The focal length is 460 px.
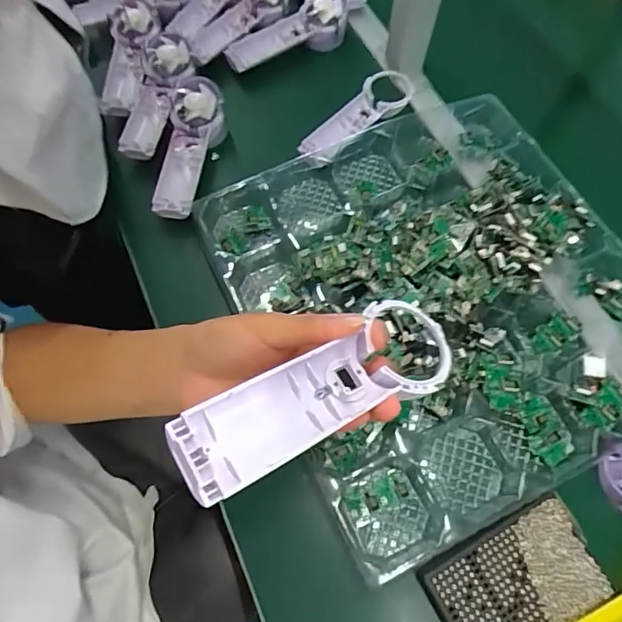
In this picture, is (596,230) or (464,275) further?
(596,230)

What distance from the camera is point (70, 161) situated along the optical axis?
1.302ft

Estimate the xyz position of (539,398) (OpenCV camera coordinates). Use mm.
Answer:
(222, 85, 447)

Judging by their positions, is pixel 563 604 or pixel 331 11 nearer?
pixel 563 604

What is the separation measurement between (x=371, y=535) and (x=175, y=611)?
0.669ft

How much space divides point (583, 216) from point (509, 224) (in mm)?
93

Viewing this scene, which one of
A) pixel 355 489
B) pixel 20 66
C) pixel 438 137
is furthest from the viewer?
pixel 438 137

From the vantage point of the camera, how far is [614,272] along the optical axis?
19.81 inches

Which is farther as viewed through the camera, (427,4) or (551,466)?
(427,4)

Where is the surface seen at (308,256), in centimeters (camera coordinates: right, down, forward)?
(-0.3, -5.6, 47.2)

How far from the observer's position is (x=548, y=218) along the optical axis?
472 millimetres

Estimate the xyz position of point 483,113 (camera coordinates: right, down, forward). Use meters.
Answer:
(0.218, -0.248, 0.581)

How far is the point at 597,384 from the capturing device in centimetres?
45.9

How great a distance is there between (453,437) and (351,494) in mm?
110

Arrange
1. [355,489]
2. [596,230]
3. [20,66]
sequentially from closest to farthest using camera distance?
[20,66] → [355,489] → [596,230]

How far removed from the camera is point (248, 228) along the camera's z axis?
0.507 m

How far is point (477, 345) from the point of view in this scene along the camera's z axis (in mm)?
452

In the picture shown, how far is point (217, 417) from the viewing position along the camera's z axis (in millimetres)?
221

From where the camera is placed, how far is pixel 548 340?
46.1cm

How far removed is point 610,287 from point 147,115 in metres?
0.556

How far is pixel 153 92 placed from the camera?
55.6cm

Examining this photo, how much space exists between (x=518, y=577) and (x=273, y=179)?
0.447 meters

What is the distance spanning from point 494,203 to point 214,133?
328 mm
